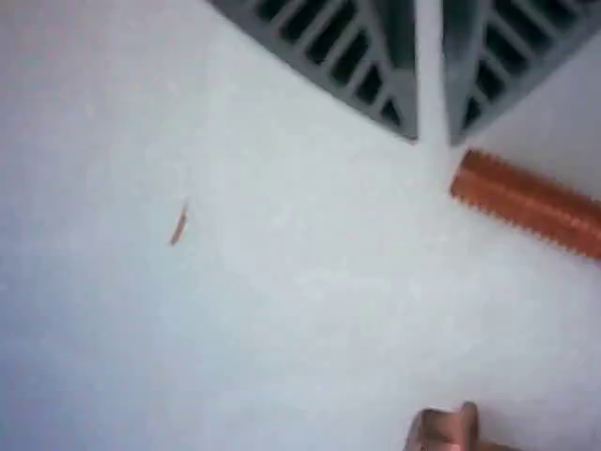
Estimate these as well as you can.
Let me know the depth of the spot at pixel (82, 329). Answer in cm. Number only.
Answer: 15.9
